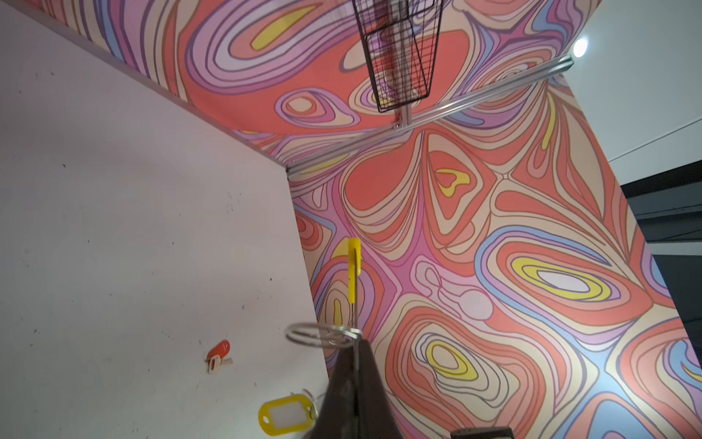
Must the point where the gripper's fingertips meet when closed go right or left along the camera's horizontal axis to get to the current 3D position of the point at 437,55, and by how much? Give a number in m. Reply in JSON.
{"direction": "right", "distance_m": 0.214}

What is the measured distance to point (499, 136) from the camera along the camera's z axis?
777 millimetres

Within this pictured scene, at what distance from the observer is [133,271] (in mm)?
327

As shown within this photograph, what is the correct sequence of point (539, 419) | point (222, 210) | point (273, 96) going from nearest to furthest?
1. point (222, 210)
2. point (273, 96)
3. point (539, 419)

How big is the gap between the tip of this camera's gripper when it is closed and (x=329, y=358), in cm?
83.8

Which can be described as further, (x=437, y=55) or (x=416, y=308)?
(x=416, y=308)

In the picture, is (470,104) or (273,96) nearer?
(273,96)

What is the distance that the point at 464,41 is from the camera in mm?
598

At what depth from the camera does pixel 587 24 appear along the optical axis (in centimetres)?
64.9

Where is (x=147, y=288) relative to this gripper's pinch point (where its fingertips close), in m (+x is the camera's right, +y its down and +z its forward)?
(-0.282, 0.043, 0.243)

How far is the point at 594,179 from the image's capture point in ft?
2.269

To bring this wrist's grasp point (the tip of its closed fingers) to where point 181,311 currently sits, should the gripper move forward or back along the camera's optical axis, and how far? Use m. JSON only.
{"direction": "forward", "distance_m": 0.279}

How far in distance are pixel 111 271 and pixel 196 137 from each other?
294 mm

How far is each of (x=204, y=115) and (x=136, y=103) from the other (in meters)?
0.170

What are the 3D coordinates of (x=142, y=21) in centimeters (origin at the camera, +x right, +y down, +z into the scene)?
(-32.1, -27.6, 37.3)

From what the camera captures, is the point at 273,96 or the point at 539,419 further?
the point at 539,419

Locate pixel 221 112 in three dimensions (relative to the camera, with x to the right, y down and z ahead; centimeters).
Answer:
(-31.7, -23.1, 59.1)

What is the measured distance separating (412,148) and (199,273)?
70.3 centimetres

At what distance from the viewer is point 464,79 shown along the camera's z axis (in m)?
0.733

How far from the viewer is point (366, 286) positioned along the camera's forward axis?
0.823 meters

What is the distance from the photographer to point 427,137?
0.836 meters

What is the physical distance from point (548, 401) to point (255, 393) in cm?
75.9

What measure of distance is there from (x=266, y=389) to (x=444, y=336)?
51.8cm

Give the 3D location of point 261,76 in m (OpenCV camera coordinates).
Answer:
(-0.200, -0.282, 0.532)

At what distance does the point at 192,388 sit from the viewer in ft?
1.167

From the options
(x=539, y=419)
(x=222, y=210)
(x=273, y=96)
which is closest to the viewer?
(x=222, y=210)

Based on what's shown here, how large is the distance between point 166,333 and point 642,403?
1064 millimetres
